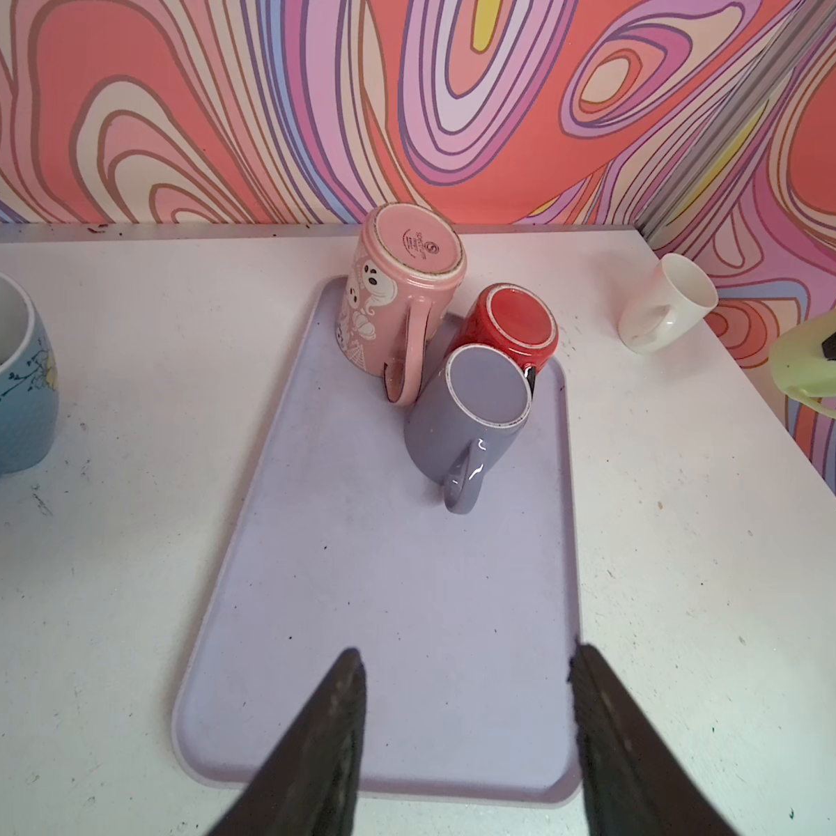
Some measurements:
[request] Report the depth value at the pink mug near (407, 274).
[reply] The depth is 34.0 cm.
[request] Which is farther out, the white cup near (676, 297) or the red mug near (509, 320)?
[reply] The white cup is the more distant one.
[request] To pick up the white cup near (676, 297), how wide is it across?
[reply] I'd say 7.1 cm.
